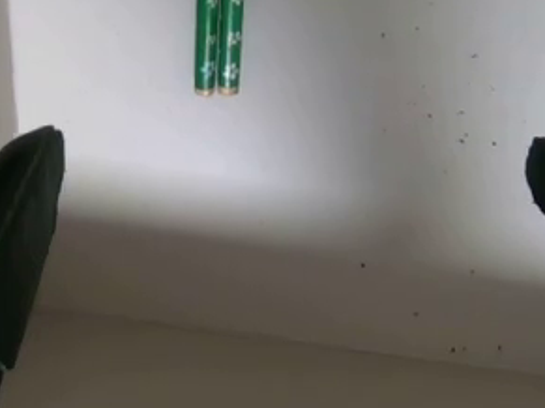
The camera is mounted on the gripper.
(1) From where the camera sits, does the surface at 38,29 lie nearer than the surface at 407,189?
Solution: yep
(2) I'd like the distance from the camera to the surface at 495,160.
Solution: 219 mm
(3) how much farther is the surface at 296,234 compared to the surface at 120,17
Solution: 54 mm
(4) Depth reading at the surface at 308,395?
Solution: 259 mm
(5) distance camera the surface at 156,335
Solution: 268 mm
